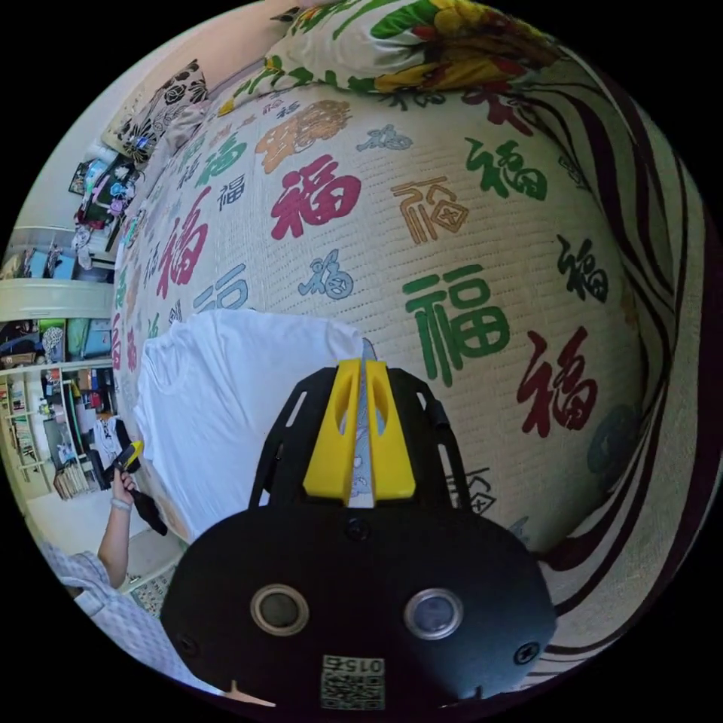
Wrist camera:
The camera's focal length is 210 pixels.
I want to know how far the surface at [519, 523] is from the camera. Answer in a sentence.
From where the picture was taken, the surface at [519, 523] is about 16.6 cm away.
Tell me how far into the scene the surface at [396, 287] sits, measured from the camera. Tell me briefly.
The depth of the surface at [396, 287] is 18.3 cm.
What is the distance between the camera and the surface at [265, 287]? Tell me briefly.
The depth at the surface at [265, 287] is 21.7 cm.
